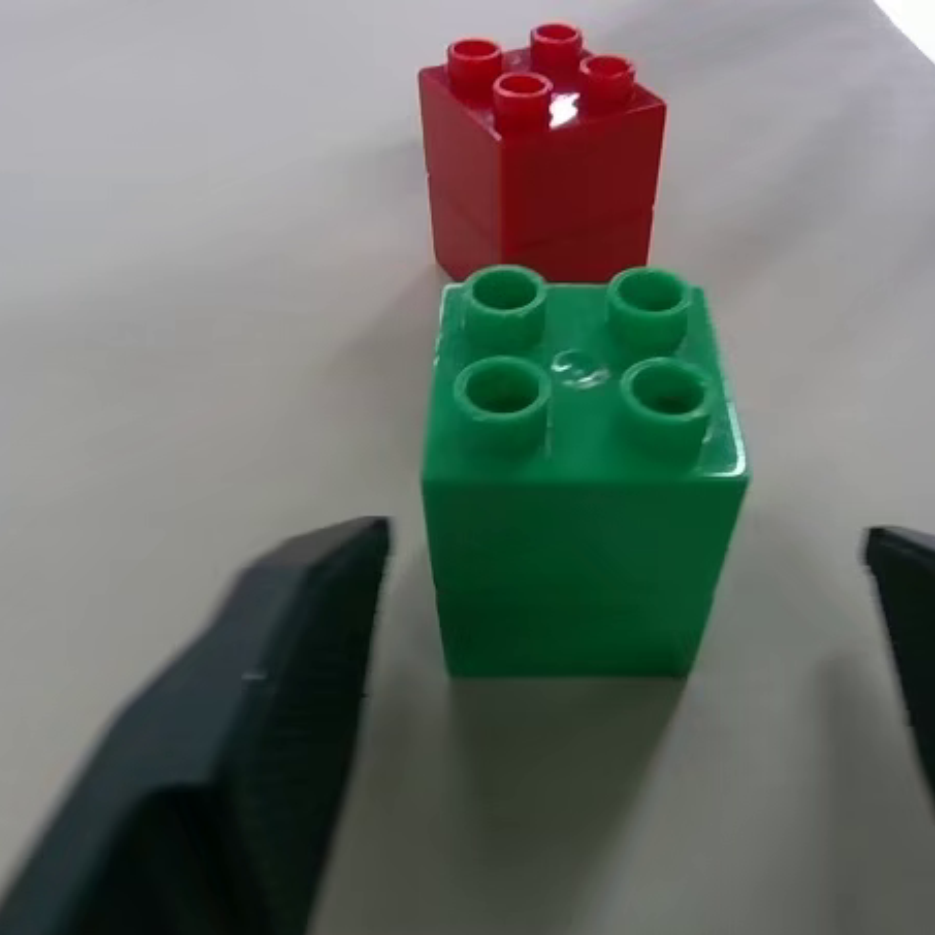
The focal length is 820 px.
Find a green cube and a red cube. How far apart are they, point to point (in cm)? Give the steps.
Green cube: at (585, 494), depth ~ 8.4 cm
Red cube: at (543, 162), depth ~ 13.7 cm
Difference across the image ~ 5.7 cm
Depth difference = 13.7 - 8.4 = 5.3 cm
Total distance = sqrt(difference across the image**2 + depth difference**2) = sqrt(5.7**2 + 5.3**2) = 7.8 cm
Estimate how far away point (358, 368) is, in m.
0.15
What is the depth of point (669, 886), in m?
0.09
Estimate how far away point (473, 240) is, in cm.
15.3
